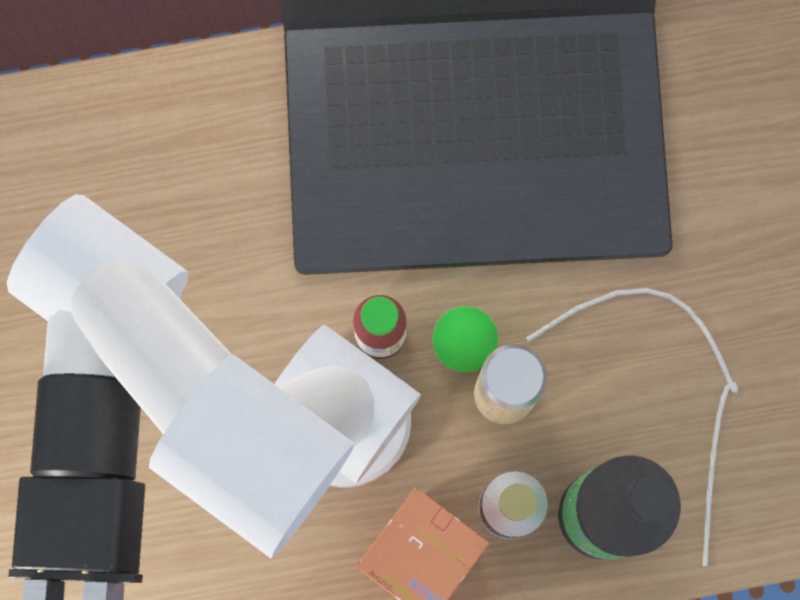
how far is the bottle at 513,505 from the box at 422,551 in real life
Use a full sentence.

Measured point to point, the box at 422,551 and the bottle at 513,505 are 0.4 feet apart.

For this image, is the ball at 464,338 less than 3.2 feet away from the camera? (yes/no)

No

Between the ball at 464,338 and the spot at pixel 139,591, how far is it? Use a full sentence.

The real-world distance between the spot at pixel 139,591 and the ball at 464,338 is approximately 1.2 feet.

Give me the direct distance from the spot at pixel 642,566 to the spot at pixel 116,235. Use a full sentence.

The direct distance between the spot at pixel 642,566 and the spot at pixel 116,235 works out to 1.9 feet.

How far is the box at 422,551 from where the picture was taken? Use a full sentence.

The range from the camera to the box at 422,551 is 4.3 feet.

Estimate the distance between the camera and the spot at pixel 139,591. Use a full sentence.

The spot at pixel 139,591 lies at roughly 4.9 feet from the camera.

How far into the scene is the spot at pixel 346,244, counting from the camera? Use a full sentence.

The spot at pixel 346,244 is at a depth of 5.0 feet.

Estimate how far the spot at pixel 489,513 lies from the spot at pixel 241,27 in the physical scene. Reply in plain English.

Straight-line distance, the spot at pixel 241,27 to the spot at pixel 489,513: 3.4 feet.

